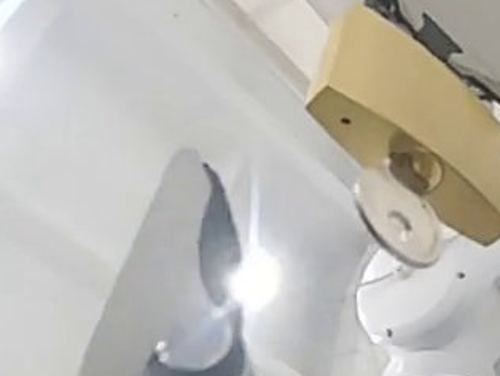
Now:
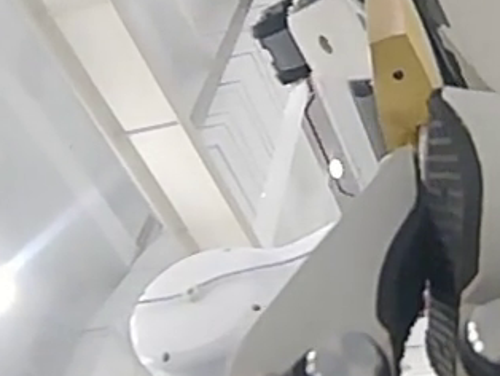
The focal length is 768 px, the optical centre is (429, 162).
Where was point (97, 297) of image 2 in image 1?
[350, 265]
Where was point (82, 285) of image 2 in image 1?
[330, 259]
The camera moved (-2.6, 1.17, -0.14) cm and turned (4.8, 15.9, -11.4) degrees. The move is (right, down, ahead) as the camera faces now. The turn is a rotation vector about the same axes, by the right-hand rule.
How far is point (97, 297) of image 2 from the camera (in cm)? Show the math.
In image 1: (350, 265)
Lens distortion: small
With the camera's turn undone = (350, 265) rotated by (-4.8, -15.9, 11.4) degrees = (93, 300)
Disparity in x = 93 - 97 = -4 px, too small to triangulate
Depth by eye ~ 411.6 cm
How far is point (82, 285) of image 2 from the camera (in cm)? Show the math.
In image 1: (330, 259)
Lens distortion: too large to triangulate
Depth by eye ~ 402.7 cm
